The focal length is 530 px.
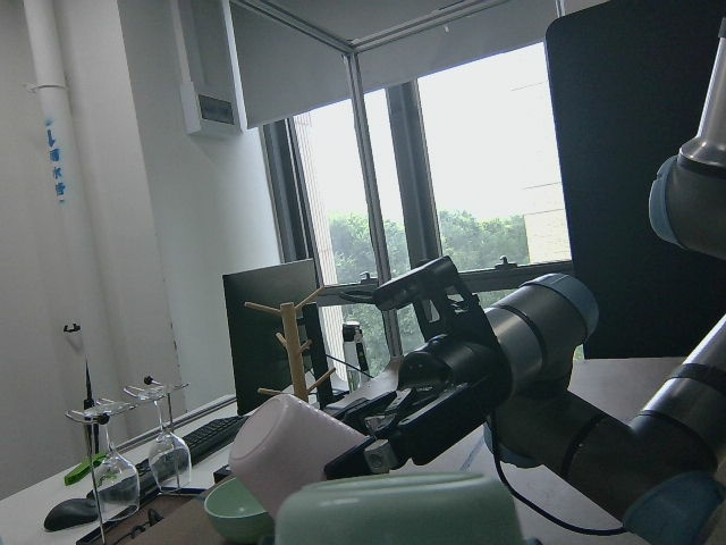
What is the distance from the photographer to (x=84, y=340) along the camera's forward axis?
2.525 meters

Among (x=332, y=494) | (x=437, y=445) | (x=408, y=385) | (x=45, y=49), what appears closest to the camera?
(x=332, y=494)

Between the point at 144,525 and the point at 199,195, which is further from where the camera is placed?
the point at 199,195

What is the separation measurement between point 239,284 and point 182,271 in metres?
1.491

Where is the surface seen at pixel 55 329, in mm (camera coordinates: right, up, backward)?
(-1539, -270, -2628)

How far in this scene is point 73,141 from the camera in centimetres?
244.9

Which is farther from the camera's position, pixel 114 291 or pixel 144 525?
pixel 114 291

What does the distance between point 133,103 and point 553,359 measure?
7.866 ft

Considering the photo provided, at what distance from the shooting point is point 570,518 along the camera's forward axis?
65.1 centimetres

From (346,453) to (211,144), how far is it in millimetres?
2747

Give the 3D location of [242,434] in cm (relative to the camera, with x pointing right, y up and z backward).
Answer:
(-7.6, -9.9, -33.1)

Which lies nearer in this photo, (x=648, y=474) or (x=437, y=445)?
(x=437, y=445)

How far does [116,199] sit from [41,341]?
0.801 m

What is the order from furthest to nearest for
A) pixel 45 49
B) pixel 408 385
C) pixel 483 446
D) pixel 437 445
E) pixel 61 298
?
pixel 61 298 → pixel 45 49 → pixel 483 446 → pixel 408 385 → pixel 437 445

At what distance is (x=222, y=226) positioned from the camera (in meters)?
2.848

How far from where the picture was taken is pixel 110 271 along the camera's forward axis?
2.542 meters

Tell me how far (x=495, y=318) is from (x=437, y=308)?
6.2 centimetres

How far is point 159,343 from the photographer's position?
2484 millimetres

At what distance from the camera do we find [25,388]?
2.495 m

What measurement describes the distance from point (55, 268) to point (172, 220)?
0.664 meters

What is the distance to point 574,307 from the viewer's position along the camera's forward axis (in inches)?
18.73

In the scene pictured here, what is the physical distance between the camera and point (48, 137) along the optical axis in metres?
2.420

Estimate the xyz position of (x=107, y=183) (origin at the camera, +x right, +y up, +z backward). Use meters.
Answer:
(-1.202, 0.432, -2.473)
